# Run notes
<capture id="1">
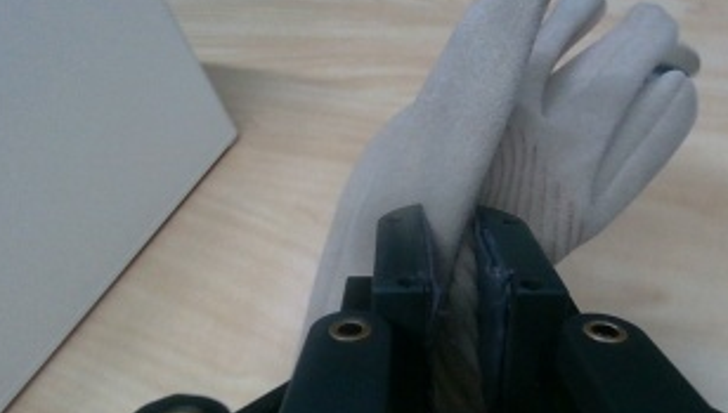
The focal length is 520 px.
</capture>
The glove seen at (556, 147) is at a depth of 14.0 cm.
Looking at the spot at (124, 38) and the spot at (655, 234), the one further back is the spot at (124, 38).
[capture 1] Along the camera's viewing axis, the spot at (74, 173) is 25.5 cm out.
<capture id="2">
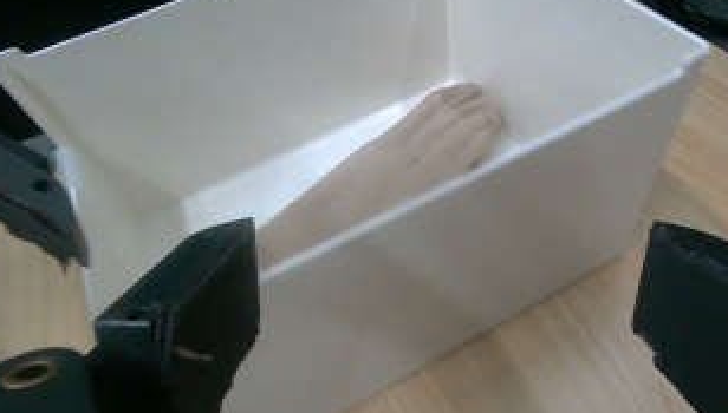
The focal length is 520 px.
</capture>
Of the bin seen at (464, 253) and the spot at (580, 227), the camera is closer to the bin seen at (464, 253).
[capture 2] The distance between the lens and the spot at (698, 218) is 31.7 cm.
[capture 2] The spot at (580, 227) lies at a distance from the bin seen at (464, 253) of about 7.5 cm.
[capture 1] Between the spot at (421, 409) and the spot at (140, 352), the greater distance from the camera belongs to the spot at (140, 352).
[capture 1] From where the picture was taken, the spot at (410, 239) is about 9.0 cm away.
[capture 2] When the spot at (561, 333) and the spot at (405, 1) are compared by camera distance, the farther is the spot at (405, 1).
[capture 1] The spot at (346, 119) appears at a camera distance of 33.6 cm.
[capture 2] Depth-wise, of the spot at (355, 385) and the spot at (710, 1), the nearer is the spot at (355, 385).
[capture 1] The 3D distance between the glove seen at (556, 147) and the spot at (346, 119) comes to 21.1 cm.
